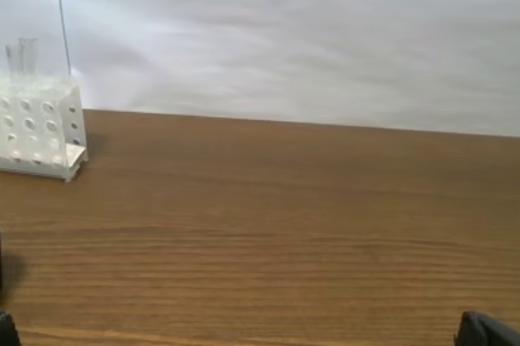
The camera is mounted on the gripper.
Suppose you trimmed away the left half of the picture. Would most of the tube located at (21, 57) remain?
no
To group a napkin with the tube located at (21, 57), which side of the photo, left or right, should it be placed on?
left
